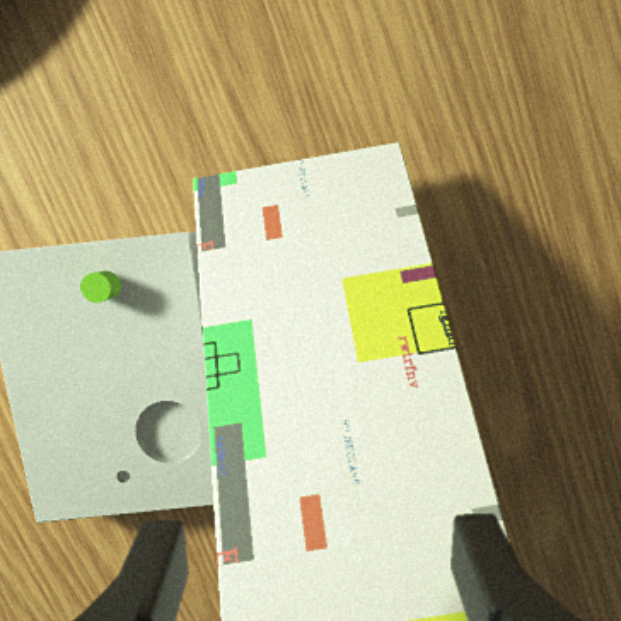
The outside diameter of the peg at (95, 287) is 1.1 cm.
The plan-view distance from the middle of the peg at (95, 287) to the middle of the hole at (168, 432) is 6.4 cm.
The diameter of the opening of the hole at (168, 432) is 2.7 cm.
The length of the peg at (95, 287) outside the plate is 1.2 cm.
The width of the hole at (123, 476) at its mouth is 0.6 cm.
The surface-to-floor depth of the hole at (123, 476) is 0.3 cm.
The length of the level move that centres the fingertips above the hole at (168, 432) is 6.4 cm.
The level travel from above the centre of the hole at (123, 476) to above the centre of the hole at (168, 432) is 2.8 cm.
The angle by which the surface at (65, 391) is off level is 0°.
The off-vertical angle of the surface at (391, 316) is 52°.
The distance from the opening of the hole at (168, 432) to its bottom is 0.5 cm.
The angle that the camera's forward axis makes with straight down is 7°.
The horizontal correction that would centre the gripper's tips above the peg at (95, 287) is 8.9 cm.
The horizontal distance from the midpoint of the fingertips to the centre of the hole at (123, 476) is 8.9 cm.
